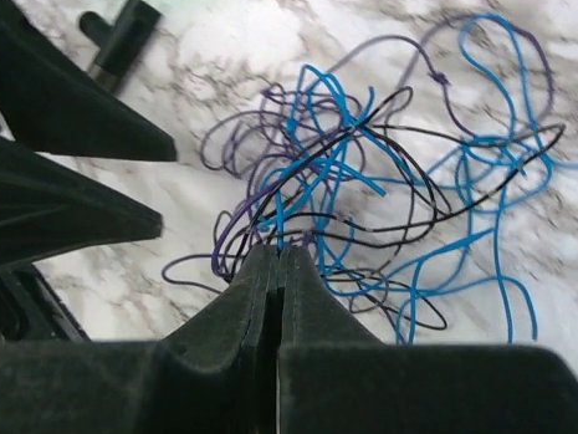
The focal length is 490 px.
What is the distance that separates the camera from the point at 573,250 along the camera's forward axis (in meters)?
0.223

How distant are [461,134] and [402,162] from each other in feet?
0.112

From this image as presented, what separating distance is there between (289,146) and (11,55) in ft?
0.506

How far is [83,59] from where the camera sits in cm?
39.8

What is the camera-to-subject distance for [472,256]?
0.243 m

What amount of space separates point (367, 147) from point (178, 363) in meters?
0.245

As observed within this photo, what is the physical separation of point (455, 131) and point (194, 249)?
17.8 centimetres

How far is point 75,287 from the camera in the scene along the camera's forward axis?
37.0 cm

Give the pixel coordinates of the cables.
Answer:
(399, 177)

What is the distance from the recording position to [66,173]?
183 mm

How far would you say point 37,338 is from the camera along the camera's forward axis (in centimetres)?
38.2

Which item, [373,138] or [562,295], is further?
[373,138]

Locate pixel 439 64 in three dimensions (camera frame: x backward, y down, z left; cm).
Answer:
(-26.2, -8.4, -8.3)

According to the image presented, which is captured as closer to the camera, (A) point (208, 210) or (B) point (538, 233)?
(B) point (538, 233)

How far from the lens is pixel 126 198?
0.650 ft

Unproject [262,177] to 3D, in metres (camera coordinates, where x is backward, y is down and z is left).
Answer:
(-0.305, -0.025, 0.016)

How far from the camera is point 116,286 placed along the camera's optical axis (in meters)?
0.351

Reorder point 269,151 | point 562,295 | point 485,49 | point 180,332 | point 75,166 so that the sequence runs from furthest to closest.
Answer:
point 75,166 → point 269,151 → point 485,49 → point 562,295 → point 180,332
